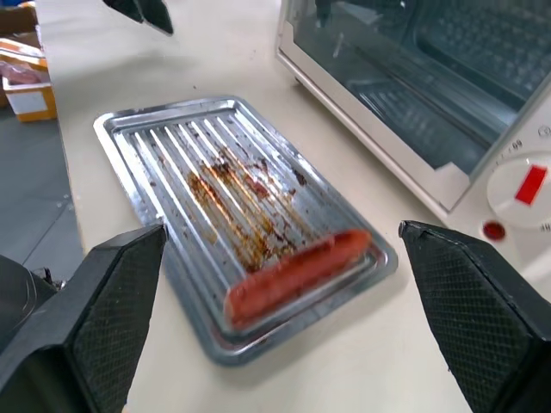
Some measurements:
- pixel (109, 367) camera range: 0.06 m.
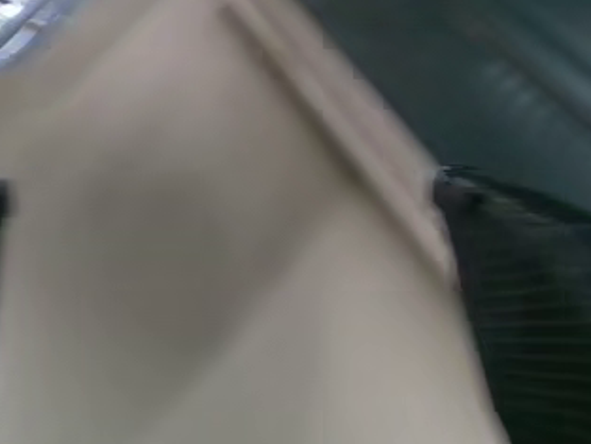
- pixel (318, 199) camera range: 0.30 m.
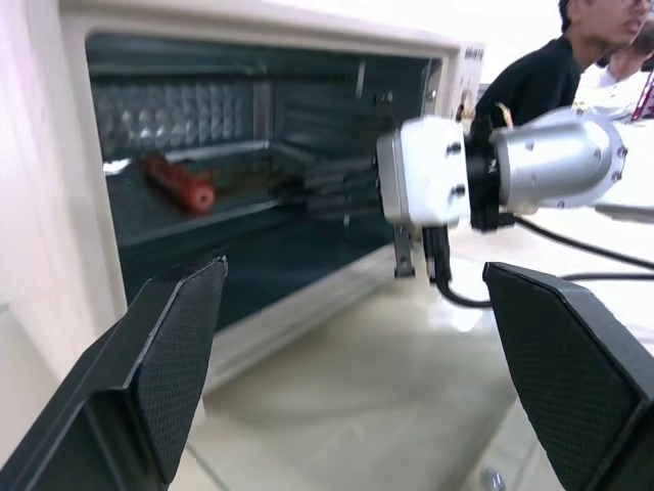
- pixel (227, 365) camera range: 0.24 m.
